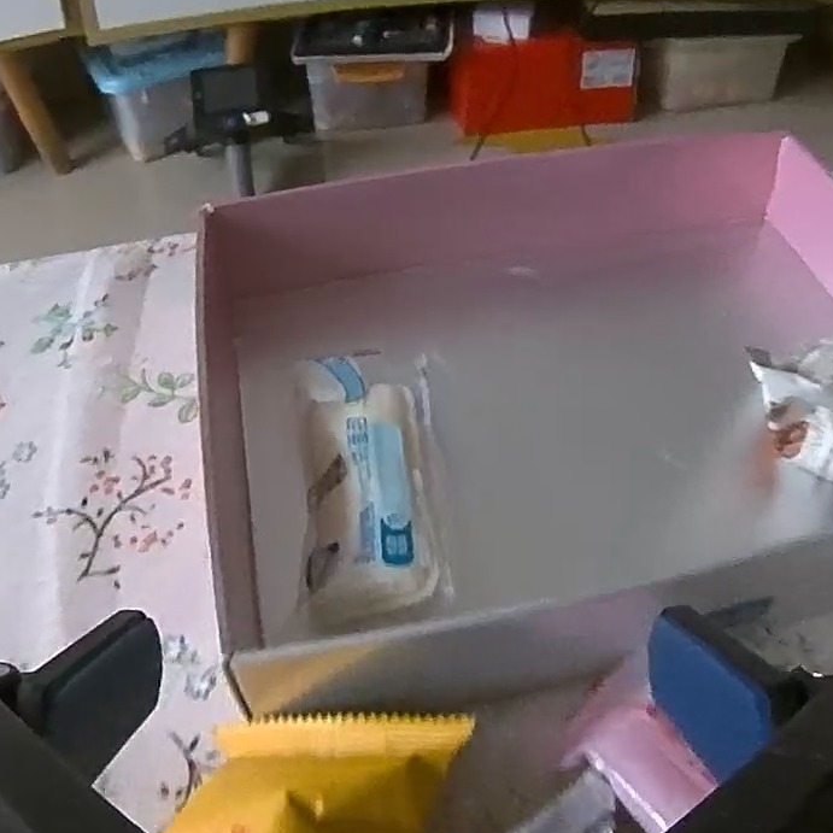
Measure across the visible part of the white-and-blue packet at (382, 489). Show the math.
Actual span ≈ 3.4 cm
Edge pixels: (306, 492), (425, 488)
Span in the image = √((425 − 306)² + (492 − 488)²) = 119 px
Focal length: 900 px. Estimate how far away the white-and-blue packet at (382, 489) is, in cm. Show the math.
Depth = focal length × actual span / span in the image = 900 × 3.4 / 119 = 25.7 cm
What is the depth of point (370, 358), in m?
0.326
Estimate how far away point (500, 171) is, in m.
0.344
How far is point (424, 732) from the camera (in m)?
0.187
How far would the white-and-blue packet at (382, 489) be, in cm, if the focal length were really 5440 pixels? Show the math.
Depth = focal length × actual span / span in the image = 5440 × 3.4 / 119 = 155.4 cm
